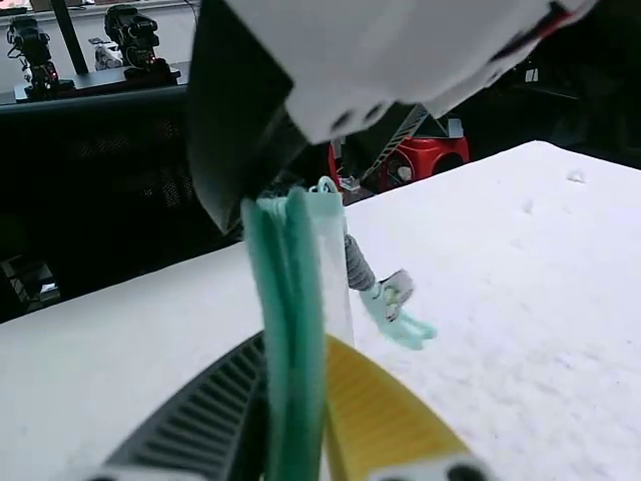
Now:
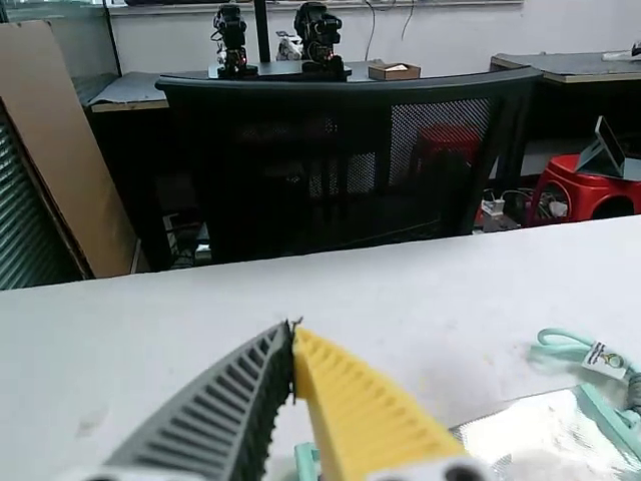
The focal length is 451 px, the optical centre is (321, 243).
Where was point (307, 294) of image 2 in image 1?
[171, 313]
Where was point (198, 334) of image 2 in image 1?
[56, 387]
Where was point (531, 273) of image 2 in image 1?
[374, 240]
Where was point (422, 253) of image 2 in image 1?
hidden
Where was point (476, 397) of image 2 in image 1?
hidden
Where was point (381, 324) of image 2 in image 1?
[248, 322]
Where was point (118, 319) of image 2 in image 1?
out of view
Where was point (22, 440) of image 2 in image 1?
out of view
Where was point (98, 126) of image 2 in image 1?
out of view
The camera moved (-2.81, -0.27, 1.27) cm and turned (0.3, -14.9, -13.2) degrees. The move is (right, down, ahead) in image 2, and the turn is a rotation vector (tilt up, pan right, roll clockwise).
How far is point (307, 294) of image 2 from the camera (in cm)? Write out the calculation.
Same point in image 1: (171, 313)
Lens distortion: small
Without the rotation = (171, 313) rotated by (-0.3, 14.9, 13.2) degrees = (281, 290)
Disparity in x = 281 - 307 = -26 px
Pixels from centre = 281 - 321 = -40 px
Depth = (focal length · move right - pixels from centre · move ahead) / disparity = (451 · (-2.81) - (-40) · 1.27) / (-26) = (-1267.31 - (-50.8)) / (-26) = -1216.51 / (-26) = 46.8 cm
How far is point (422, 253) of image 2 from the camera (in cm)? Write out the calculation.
Same point in image 1: hidden, so can't triangulate
Estimated depth ≈ 51.5 cm
